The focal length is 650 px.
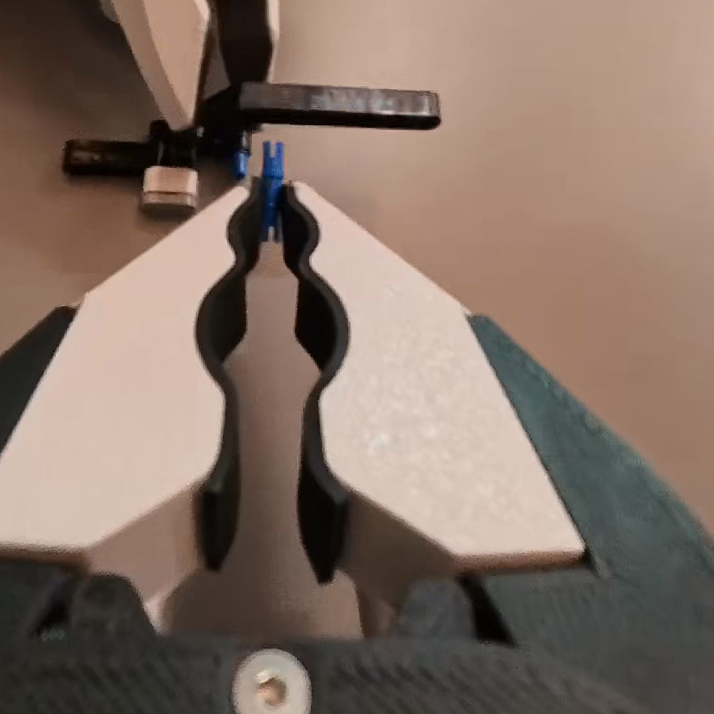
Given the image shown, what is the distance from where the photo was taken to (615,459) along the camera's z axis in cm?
8.1

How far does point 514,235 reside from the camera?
7.98 inches

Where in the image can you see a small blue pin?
(270, 182)

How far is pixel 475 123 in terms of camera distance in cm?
20.9

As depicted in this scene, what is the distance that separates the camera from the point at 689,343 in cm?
20.6

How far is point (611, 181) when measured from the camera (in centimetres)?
21.3

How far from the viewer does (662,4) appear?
0.769 feet

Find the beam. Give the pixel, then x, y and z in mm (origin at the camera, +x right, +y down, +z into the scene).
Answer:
(339, 107), at (-5, -65, 154)
